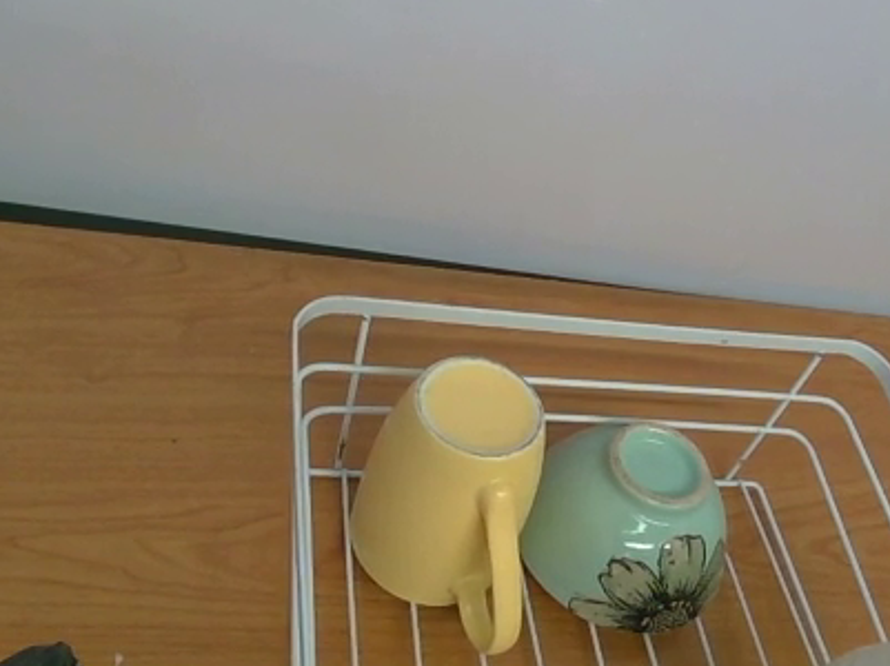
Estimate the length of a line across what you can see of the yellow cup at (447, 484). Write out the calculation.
True size ≈ 11.8 cm
Opposite edges: (431, 605), (464, 359)
Size in pixels = √((464 - 431)² + (605 - 359)²) = 248 px
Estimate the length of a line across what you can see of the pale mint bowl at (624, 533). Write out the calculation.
True size ≈ 10.4 cm
Opposite edges: (600, 625), (660, 428)
Size in pixels = √((660 - 600)² + (625 - 428)²) = 206 px
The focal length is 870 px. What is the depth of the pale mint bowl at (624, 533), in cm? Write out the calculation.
Distance from the camera = focal length × true size / size in pixels = 870 × 10.4 / 206 = 43.9 cm
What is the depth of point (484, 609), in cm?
39.3
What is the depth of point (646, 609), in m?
0.43
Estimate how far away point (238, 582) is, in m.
0.41
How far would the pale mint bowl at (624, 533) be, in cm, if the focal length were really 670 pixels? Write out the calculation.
Distance from the camera = focal length × true size / size in pixels = 670 × 10.4 / 206 = 33.8 cm
